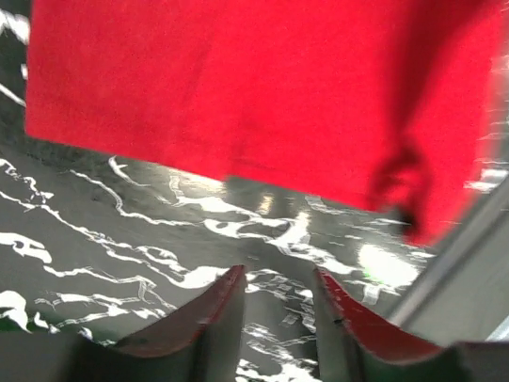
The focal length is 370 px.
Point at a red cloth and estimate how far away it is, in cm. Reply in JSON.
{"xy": [352, 103], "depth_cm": 24.8}
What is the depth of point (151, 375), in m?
0.047
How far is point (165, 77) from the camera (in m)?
0.215
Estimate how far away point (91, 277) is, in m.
0.265
